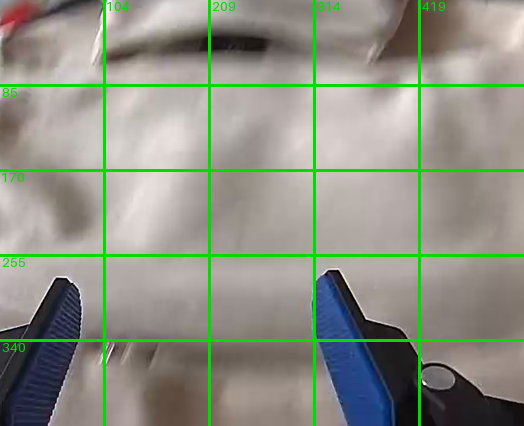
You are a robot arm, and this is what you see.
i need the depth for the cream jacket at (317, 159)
23.5 cm

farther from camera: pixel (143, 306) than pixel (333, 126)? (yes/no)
no

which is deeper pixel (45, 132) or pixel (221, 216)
pixel (45, 132)

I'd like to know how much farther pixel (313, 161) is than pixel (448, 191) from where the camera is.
3.5 cm

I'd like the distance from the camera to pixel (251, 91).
26.2 cm

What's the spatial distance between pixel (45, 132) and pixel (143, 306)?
14.9 cm

